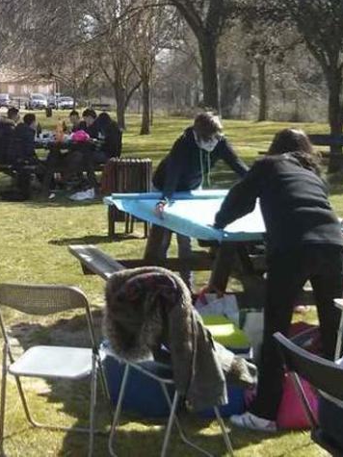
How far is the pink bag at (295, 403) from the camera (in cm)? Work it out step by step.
Opposite edges: (292, 372), (292, 430)
True span ≈ 31.3 cm
Span in the image = 430 - 372 = 58 px
Focal length ≈ 950 px
Distance = focal length * true span / span in the image = 950 * 31.3 / 58 = 512.7 cm
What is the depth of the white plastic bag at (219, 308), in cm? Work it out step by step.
Opposite edges: (194, 301), (239, 312)
True span ≈ 31.3 cm
Span in the image = sqrt((239 - 194)^2 + (312 - 301)^2) = 46 px
Distance = focal length * true span / span in the image = 950 * 31.3 / 46 = 646.4 cm
